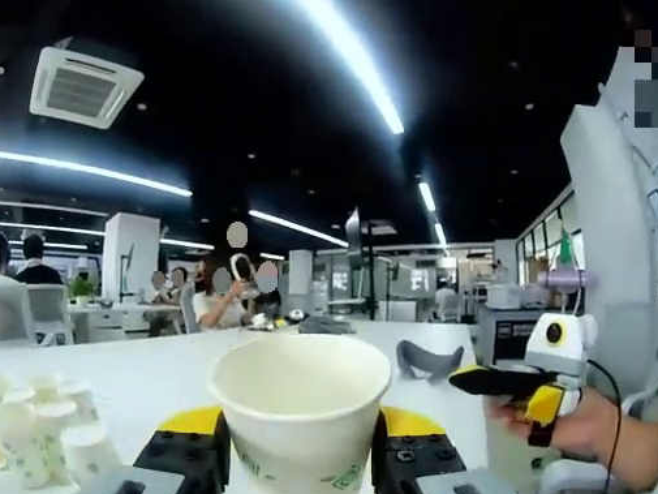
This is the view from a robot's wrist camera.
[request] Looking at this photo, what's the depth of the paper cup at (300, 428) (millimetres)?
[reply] 67 mm, roughly.
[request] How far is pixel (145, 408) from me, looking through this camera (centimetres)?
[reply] 33.2 cm or so.
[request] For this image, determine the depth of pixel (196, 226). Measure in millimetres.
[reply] About 5115 mm from the camera.
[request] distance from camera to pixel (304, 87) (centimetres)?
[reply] Around 216.2 cm.
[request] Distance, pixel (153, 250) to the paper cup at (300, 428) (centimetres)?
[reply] I'd say 553.7 cm.
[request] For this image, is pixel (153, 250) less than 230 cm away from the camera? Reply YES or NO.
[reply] NO
